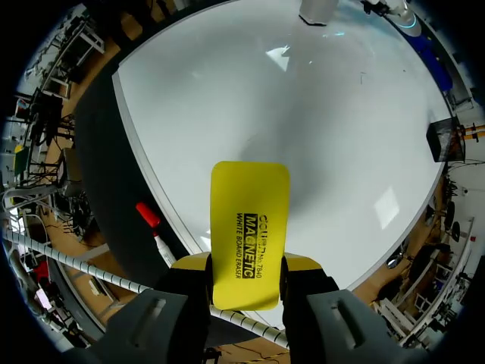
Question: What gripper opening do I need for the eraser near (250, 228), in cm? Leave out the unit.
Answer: 4.5

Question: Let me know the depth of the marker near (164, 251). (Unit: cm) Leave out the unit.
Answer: 17.9

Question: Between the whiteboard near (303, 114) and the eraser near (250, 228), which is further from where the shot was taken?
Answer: whiteboard

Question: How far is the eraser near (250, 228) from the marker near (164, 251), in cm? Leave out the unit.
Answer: 15.5

